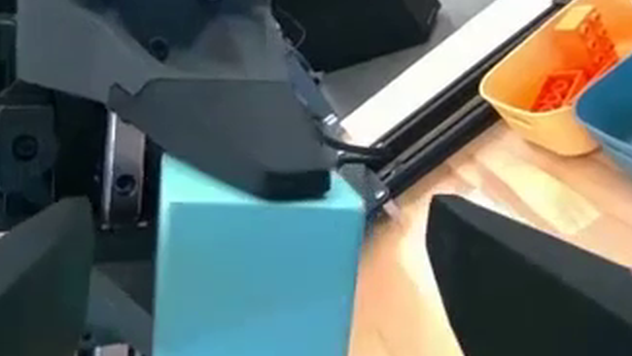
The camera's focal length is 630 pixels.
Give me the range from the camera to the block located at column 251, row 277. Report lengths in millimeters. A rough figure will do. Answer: 112 mm.
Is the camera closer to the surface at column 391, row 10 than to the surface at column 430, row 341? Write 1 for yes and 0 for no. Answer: 0
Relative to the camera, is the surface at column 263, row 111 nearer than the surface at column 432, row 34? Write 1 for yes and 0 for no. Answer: 1
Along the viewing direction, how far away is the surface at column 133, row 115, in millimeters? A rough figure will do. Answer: 120 mm.
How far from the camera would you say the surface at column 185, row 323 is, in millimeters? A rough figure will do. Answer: 112 mm.
